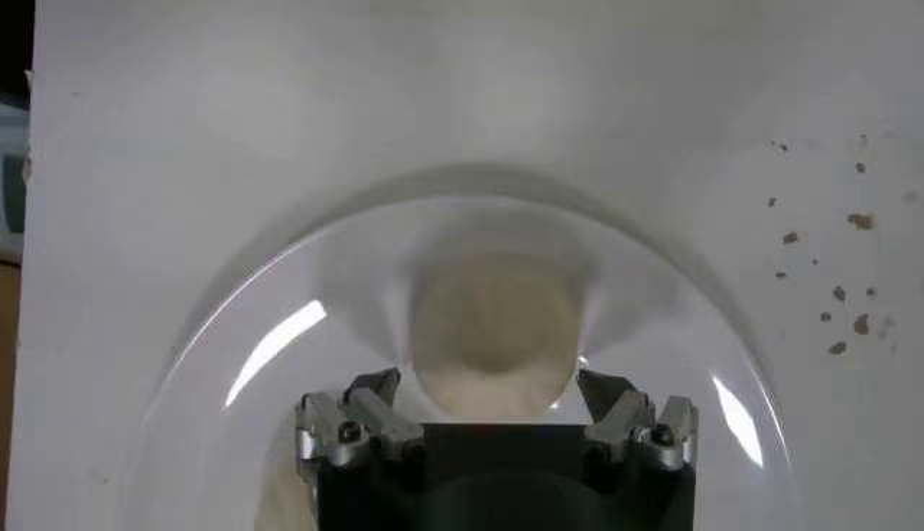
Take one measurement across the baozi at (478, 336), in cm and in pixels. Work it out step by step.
Physical size ~ 8.4 cm
Opposite edges: (410, 336), (578, 336)
Size in the image = 578 - 410 = 168 px
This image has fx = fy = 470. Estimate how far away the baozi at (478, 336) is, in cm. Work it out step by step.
Depth = focal length * physical size / size in the image = 470 * 8.4 / 168 = 23.5 cm
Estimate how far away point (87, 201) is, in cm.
24.7
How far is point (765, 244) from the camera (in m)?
0.257
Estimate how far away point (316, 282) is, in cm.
23.2
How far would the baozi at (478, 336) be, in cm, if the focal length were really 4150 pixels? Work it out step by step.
Depth = focal length * physical size / size in the image = 4150 * 8.4 / 168 = 207.5 cm
